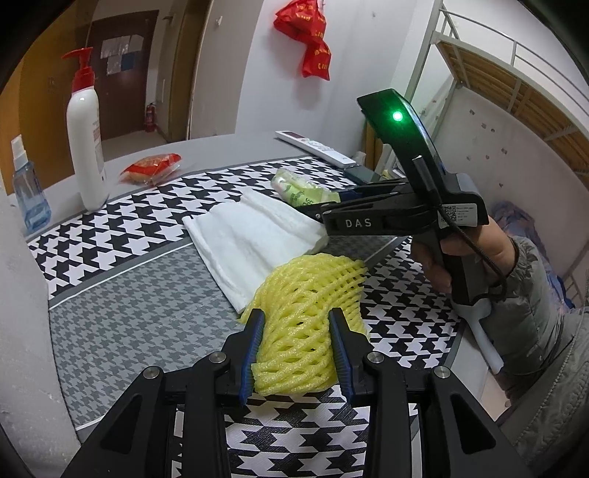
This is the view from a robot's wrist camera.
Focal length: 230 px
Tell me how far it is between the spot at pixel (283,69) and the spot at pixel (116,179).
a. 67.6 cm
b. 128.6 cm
b.
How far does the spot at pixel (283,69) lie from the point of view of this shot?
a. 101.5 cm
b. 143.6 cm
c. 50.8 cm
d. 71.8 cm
a.
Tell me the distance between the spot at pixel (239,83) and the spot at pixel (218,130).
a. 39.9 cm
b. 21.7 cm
a.
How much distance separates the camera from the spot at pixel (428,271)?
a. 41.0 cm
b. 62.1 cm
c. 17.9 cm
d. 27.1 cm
c.
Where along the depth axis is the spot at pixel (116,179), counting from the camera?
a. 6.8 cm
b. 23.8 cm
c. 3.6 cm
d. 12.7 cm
b.
